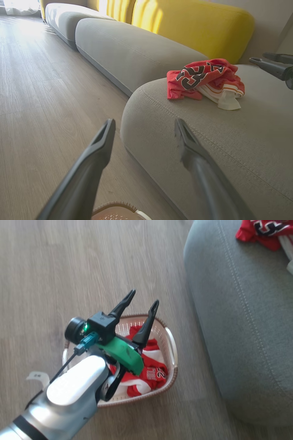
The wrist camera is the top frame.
<question>Depth-wise, which is further back, the grey sofa at (244, 146) or the jersey at (201, 76)?</question>
<answer>the jersey</answer>
<question>I'm wondering how far point (277, 46) is from the grey sofa at (244, 146).</question>
<answer>about 119.1 cm</answer>
<question>How far would I have to move to get from the jersey at (201, 76) to point (198, 74) in a straight line?</question>
<answer>about 1.1 cm</answer>
<question>I want the depth gap: how far behind point (231, 96) is point (277, 46)?</question>
<answer>about 66.4 cm</answer>
<question>Is the separation between point (188, 142) and the camera under 20 cm? True or false?</question>
<answer>true</answer>
<question>Between point (163, 17) and point (188, 142), how far is it?</question>
<answer>about 147.5 cm</answer>
<question>From where this photo was taken, how far away is point (198, 74)?</question>
<answer>about 37.5 cm</answer>
